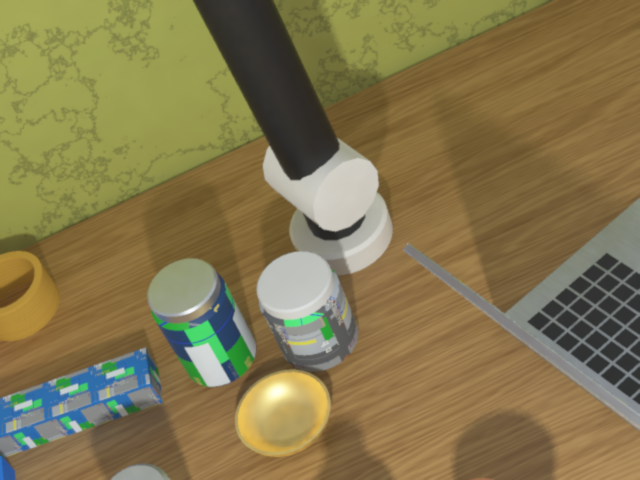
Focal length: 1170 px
**Tell me how far into the scene the jar at 201,322 sits, measured from the camera.
A: 0.65 m
B: 1.12 m**
B

**I'd like the distance from the camera to the bowl at 283,413.
A: 2.02 m
B: 1.15 m**
B

**From this vantage point, how far off is the spot at 372,231?
A: 0.59 m
B: 0.28 m
C: 1.24 m
D: 0.13 m**
C

**How far is it from the spot at 372,231 over to the bowl at 283,413?
A: 0.22 m
B: 0.10 m**
A

**What's the extra depth of the spot at 444,79 beyond the spot at 356,166?
A: 0.49 m
B: 0.24 m**
B

**Measure the straight-line distance from the jar at 201,322 to the spot at 444,79.
A: 1.03 m
B: 0.48 m
C: 0.22 m**
B

